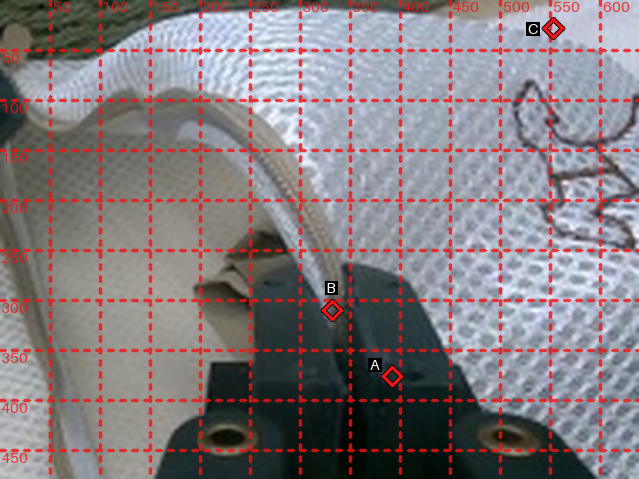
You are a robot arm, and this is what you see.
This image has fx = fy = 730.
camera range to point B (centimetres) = 10
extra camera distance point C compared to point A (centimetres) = 32
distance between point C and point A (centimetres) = 36
